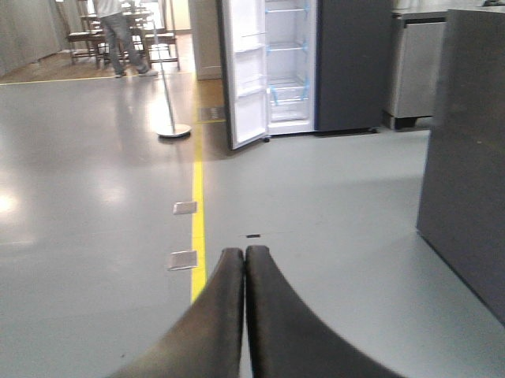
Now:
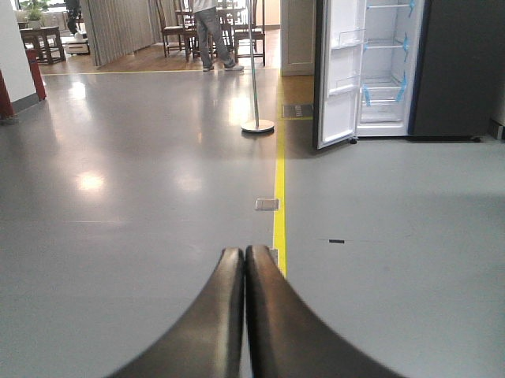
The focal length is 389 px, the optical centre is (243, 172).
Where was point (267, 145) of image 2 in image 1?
[185, 149]
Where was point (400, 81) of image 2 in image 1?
[303, 81]
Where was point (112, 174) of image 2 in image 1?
[18, 192]
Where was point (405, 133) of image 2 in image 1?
[313, 129]
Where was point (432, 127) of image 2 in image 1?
[335, 121]
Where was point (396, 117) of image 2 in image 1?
[303, 115]
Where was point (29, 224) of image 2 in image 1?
out of view
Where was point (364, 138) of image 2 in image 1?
[276, 136]
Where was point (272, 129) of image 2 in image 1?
[189, 133]
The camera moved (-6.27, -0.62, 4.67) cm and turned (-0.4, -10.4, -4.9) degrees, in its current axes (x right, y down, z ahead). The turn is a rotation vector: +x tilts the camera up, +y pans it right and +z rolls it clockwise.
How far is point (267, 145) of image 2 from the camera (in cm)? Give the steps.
Same point in image 1: (185, 149)
Lens distortion: small
Without the rotation = (185, 149) rotated by (0.4, 10.4, 4.9) degrees = (258, 145)
Shift in x = 258 - 267 = -9 px, too small to triangulate
Depth by eye ~ 278.5 cm
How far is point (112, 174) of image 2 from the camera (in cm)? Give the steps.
Same point in image 1: (18, 192)
Lens distortion: small
Without the rotation = (18, 192) rotated by (0.4, 10.4, 4.9) degrees = (103, 173)
Shift in x = 103 - 112 = -9 px, too small to triangulate
Depth by eye ~ 245.1 cm
